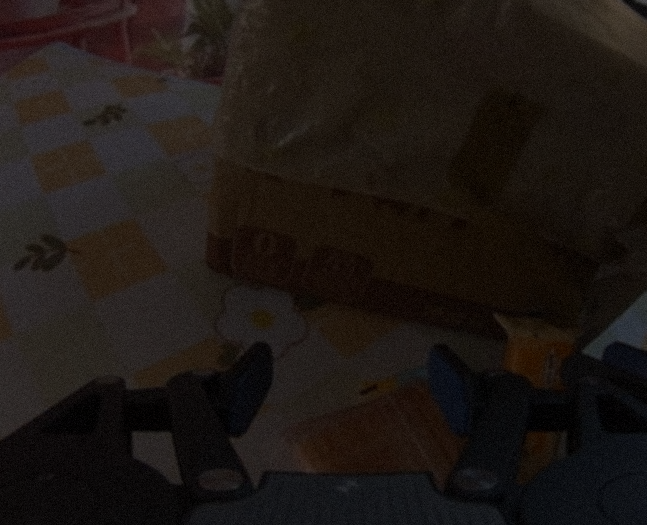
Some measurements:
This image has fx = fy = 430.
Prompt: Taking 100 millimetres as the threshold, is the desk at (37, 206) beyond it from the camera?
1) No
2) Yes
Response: 2)

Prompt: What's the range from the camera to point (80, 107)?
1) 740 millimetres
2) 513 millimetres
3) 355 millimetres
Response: 3)

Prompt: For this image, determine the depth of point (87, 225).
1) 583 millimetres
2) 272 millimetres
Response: 2)

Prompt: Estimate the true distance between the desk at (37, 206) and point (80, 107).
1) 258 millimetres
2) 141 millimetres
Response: 2)

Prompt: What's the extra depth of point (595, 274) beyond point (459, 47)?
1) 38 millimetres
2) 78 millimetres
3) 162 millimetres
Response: 2)

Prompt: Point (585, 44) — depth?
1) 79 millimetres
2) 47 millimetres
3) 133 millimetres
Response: 3)

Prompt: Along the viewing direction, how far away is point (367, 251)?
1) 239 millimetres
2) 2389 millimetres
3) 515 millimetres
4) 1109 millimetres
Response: 1)

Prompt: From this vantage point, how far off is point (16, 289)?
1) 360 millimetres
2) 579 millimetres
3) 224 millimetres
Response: 3)

